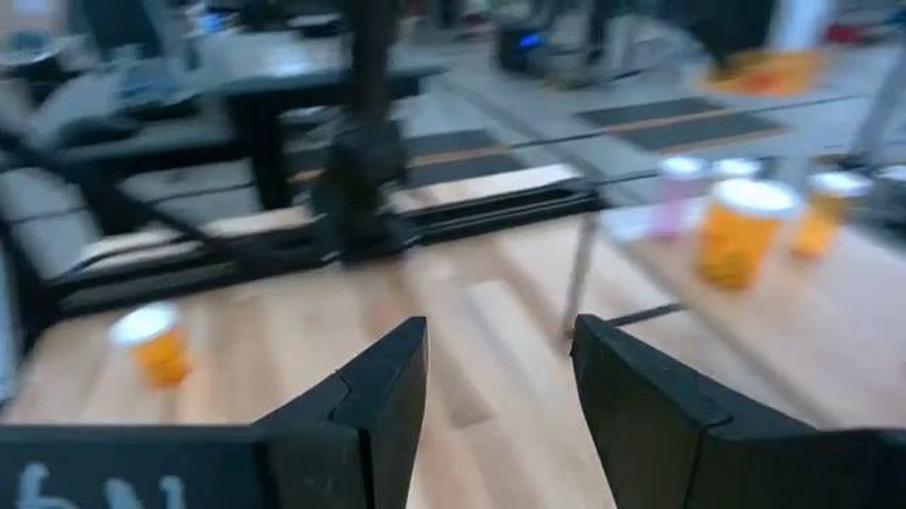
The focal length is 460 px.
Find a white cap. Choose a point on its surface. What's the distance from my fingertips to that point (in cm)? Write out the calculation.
Where the fingertips would meet: at (503, 334), depth ≈ 10.9 cm
White cap: at (762, 198), depth ≈ 29.4 cm
Ahead = object depth - fingertip depth = 29.4 - 10.9 = 18.5 cm
Right of the fingertips ≈ 18.6 cm
Down from the fingertips ≈ -5.6 cm
Straight-line distance = sqrt(ahead^2 + right^2 + down^2) = sqrt(18.5^2 + 18.6^2 + (-5.6)^2) = 26.8 cm
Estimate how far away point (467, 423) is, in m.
0.399
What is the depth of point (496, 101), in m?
4.288
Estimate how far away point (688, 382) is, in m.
0.071
